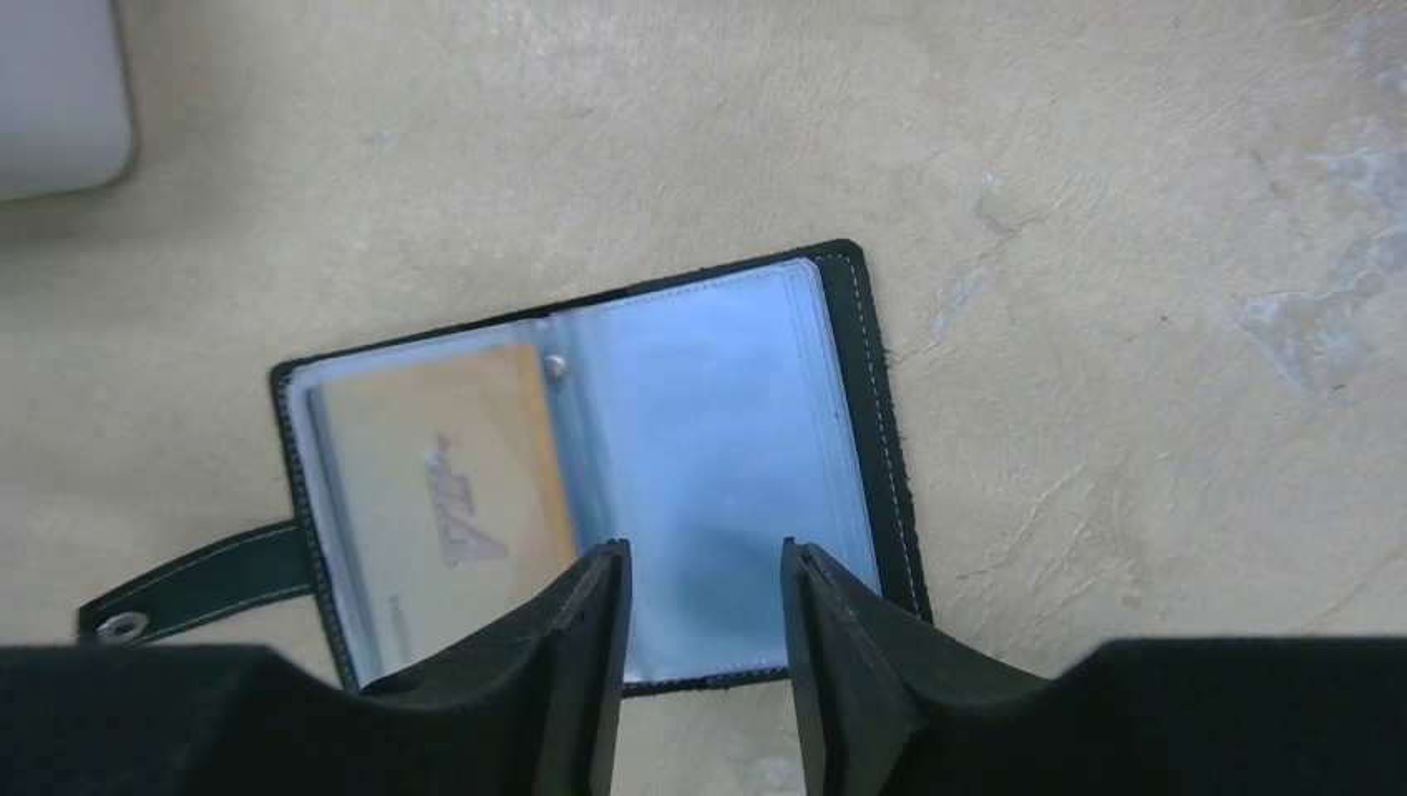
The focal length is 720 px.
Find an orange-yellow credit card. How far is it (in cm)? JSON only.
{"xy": [437, 427], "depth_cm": 17.4}
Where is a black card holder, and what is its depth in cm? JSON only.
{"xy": [276, 563], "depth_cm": 19.6}
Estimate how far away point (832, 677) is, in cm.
9.3
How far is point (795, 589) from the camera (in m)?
0.130
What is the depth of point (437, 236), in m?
0.186
